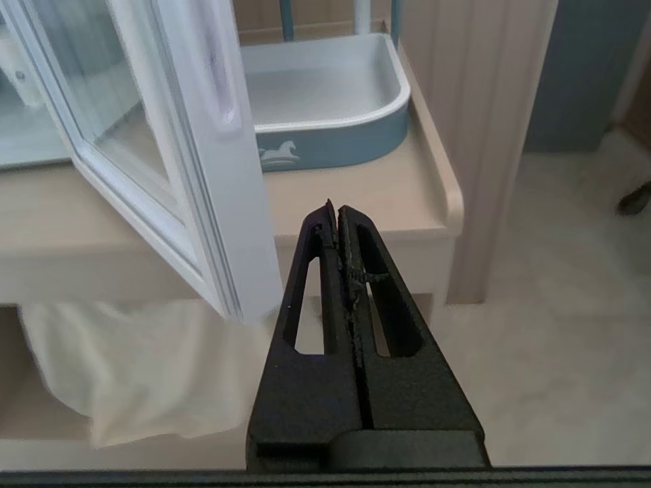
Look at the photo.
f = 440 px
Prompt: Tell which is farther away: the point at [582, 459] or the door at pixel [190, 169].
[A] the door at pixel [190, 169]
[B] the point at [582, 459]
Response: B

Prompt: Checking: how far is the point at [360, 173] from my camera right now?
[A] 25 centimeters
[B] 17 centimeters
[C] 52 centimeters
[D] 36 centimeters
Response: C

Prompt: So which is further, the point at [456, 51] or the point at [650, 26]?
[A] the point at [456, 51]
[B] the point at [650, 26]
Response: B

